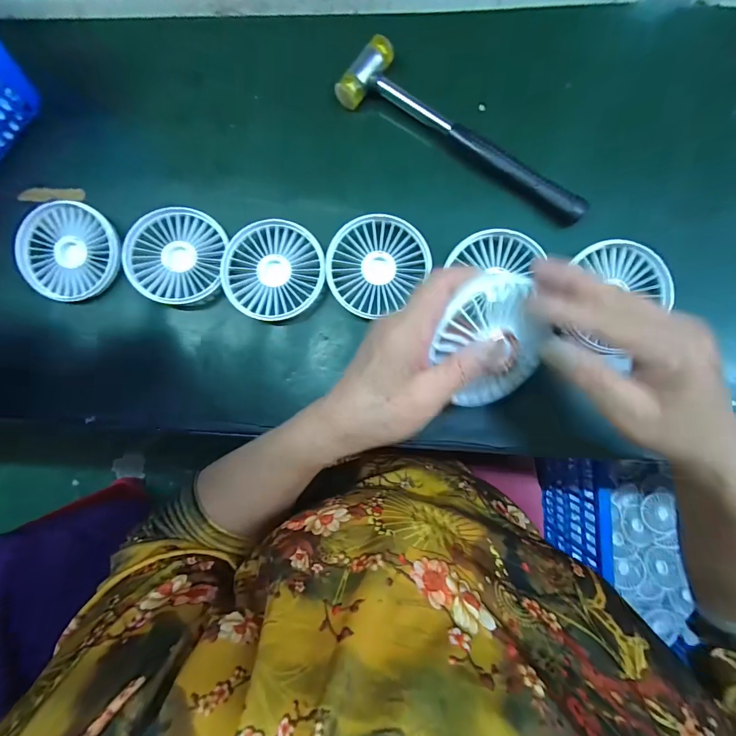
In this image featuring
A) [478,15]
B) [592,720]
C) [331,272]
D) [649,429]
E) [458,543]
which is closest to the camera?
[592,720]

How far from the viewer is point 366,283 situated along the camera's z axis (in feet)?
1.05

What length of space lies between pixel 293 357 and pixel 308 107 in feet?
0.79

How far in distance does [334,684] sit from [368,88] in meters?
0.42

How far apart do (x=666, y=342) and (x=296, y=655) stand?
0.23 meters

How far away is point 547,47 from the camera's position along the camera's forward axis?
341 millimetres

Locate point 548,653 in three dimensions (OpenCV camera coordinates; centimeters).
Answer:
(9.3, 14.8, 19.1)

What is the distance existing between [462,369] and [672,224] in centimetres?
27.9

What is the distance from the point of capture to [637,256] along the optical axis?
0.30 m

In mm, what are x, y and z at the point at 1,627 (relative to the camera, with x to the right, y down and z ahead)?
(-233, 165, 235)

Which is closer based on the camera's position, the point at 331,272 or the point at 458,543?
the point at 458,543

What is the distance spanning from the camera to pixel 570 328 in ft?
0.66

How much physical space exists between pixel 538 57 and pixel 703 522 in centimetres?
40.3

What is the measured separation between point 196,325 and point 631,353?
1.088 feet

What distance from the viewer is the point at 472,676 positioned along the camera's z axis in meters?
0.16

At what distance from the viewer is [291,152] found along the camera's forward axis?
1.161ft

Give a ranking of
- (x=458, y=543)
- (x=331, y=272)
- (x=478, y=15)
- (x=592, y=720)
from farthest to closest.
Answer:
1. (x=478, y=15)
2. (x=331, y=272)
3. (x=458, y=543)
4. (x=592, y=720)

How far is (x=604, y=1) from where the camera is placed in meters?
0.33

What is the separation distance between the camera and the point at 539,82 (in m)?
0.34

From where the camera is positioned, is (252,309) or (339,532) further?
(252,309)

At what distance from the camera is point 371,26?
0.36 m

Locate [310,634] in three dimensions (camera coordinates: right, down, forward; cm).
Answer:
(-2.6, 12.3, 17.2)
